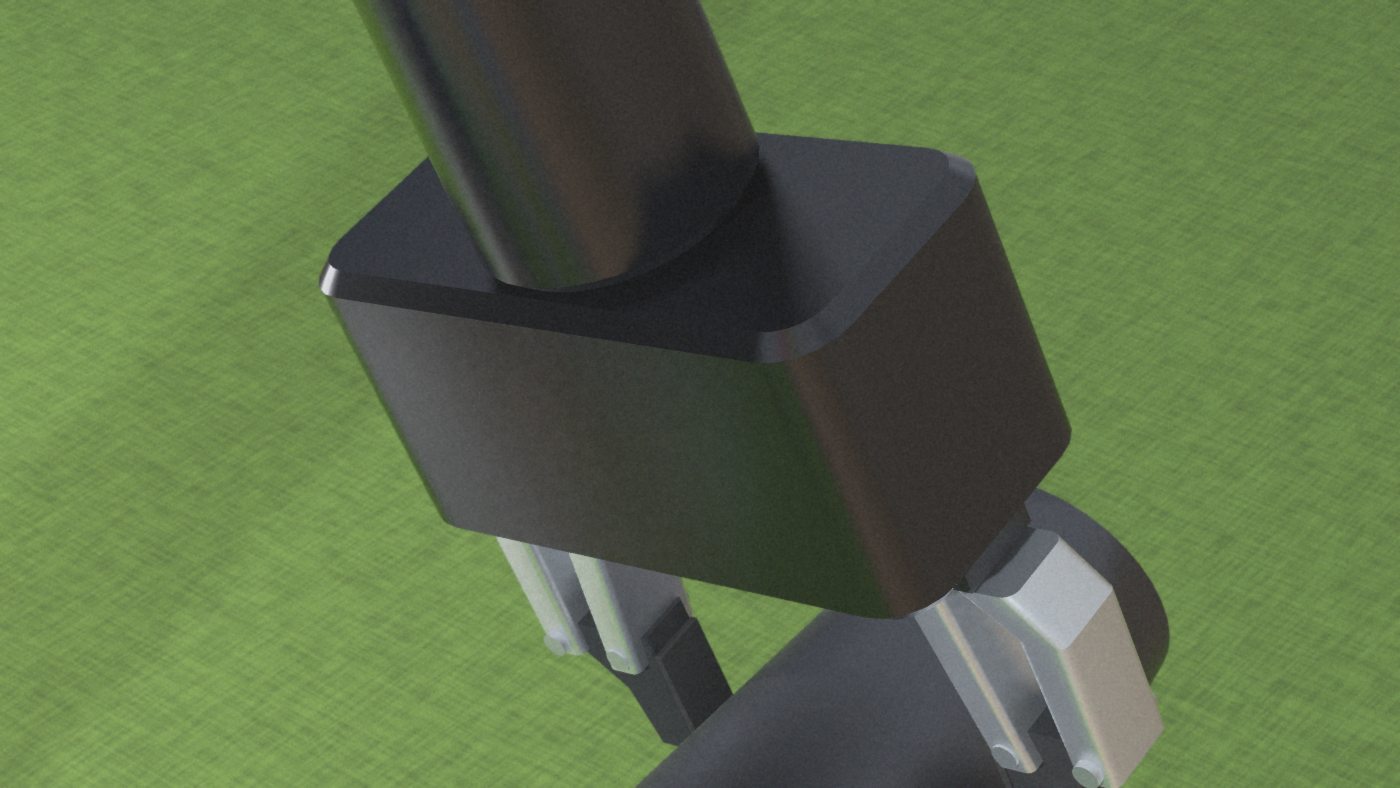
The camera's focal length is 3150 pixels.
Distance of point [723, 418] from the lens?
Answer: 0.432 m
Find how much deeper point [167, 436] is than point [726, 311] in this image.
Answer: 0.842 m
Straight-line distance, point [726, 311] to point [730, 552]?
Answer: 0.044 m
Need to know the nearer one: point [194, 17] or point [1211, 228].
Answer: Point [1211, 228]
How far away from the viewer does point [1031, 506] sit?
Answer: 0.529 m
How far is point [730, 552] from me, looking through this camera?
Answer: 0.454 m
